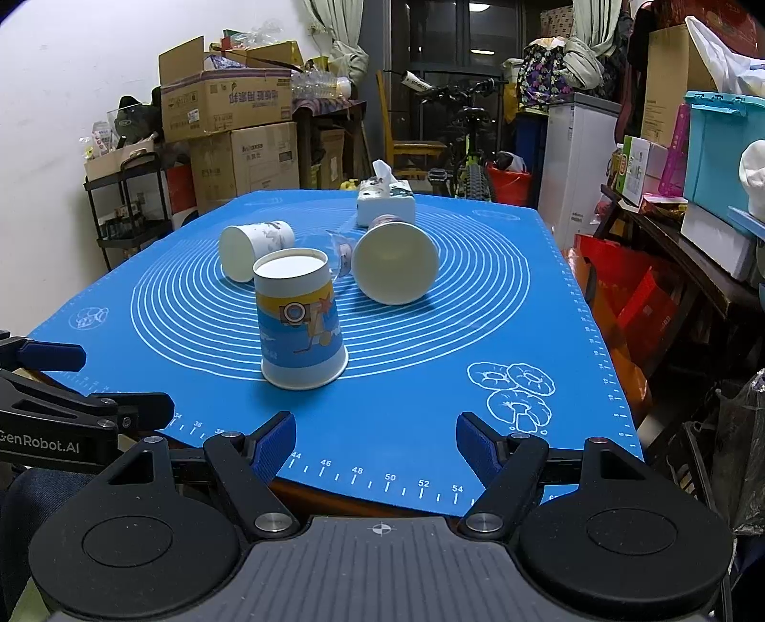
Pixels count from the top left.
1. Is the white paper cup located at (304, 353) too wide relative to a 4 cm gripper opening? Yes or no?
yes
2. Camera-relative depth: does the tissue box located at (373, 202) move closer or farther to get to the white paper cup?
closer
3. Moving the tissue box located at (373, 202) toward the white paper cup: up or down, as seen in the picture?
down
